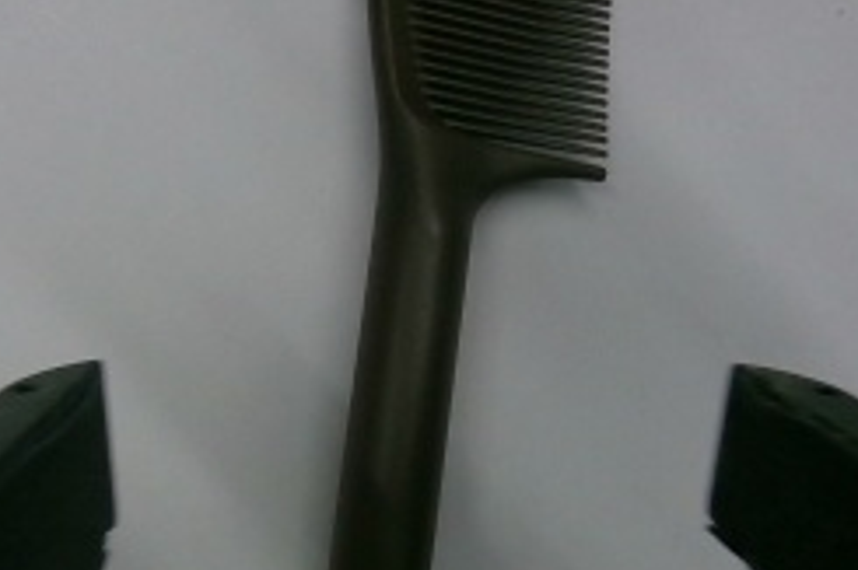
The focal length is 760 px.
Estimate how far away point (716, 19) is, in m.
0.160
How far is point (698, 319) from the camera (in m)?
0.158
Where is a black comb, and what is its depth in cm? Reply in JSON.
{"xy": [492, 8], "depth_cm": 14.7}
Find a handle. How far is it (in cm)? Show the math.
Location: (418, 250)
Endpoints: (348, 434), (442, 446)
Apparent size = √((442 - 348)² + (446 - 434)²) = 95 px
Actual size ≈ 1.7 cm
Distance from the camera = focal length · actual size / apparent size = 760 · 1.7 / 95 = 13.6 cm
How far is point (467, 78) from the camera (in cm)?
14.5
